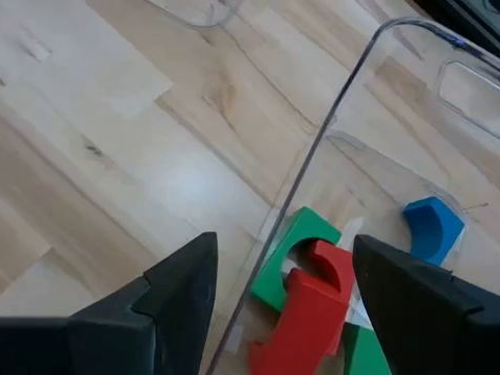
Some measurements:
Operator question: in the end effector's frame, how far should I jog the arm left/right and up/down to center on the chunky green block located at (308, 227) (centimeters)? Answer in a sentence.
The sideways and vertical offset from the gripper's axis to the chunky green block located at (308, 227) is 1.9 cm to the right and 3.9 cm down.
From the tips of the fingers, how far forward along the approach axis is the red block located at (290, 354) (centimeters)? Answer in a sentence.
Depth-wise, along the approach, the red block located at (290, 354) lies in front of the fingers by 4.2 cm.
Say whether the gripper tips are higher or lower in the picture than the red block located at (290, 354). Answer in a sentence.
The gripper tips are higher in the picture.
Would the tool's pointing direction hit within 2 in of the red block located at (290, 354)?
no
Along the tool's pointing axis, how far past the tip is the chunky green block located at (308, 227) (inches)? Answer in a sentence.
Along the gripper's pointing direction, the chunky green block located at (308, 227) lies ahead of the fingertips by 3.5 in.
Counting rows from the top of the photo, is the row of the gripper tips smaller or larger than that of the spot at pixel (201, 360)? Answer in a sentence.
The row number is smaller for the gripper tips.
